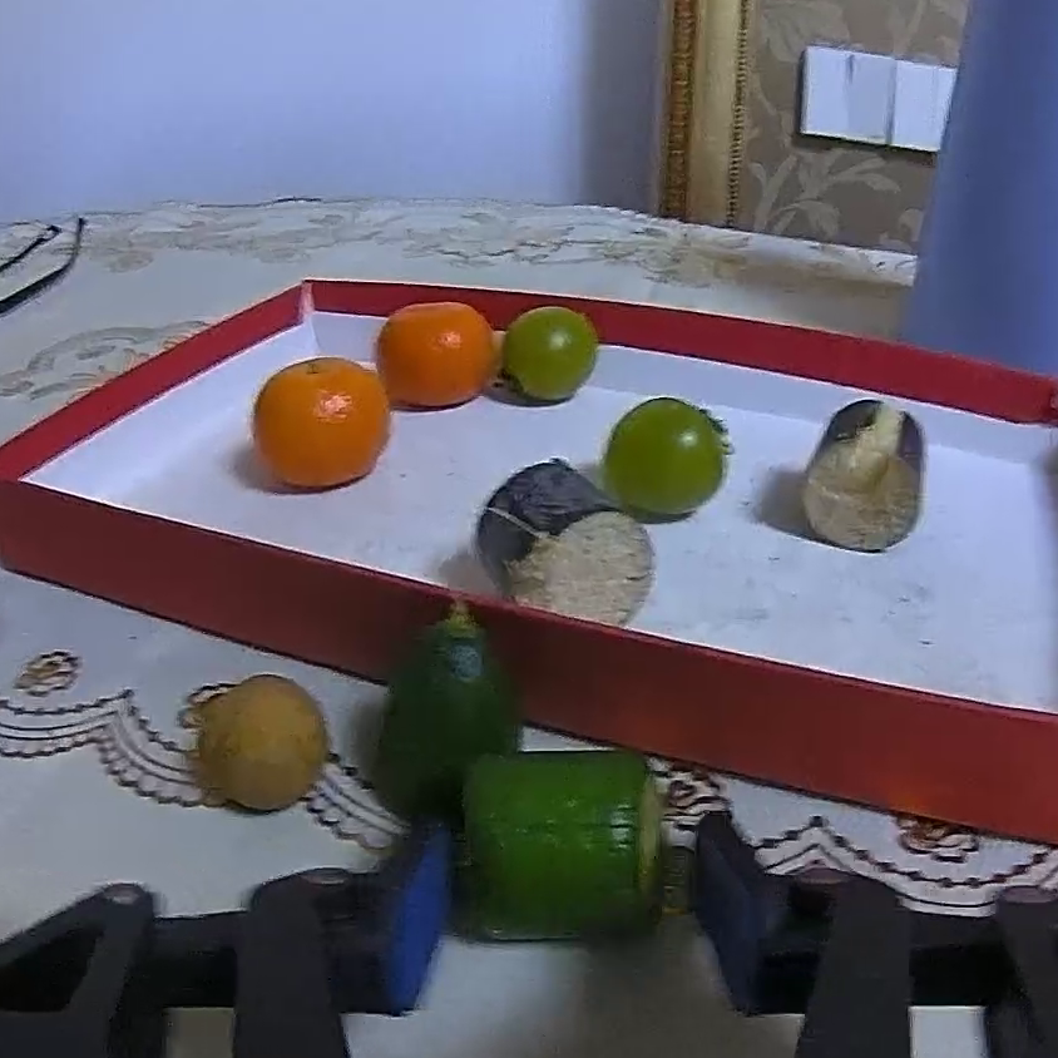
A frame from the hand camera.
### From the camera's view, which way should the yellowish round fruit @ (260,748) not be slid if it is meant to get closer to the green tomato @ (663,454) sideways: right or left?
Left

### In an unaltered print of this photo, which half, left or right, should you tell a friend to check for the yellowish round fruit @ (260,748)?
Left

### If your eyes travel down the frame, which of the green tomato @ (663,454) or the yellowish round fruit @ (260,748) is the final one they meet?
The yellowish round fruit

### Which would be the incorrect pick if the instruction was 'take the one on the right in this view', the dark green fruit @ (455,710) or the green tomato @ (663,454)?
The dark green fruit

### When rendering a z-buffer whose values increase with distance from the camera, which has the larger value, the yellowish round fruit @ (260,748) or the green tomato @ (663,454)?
The green tomato

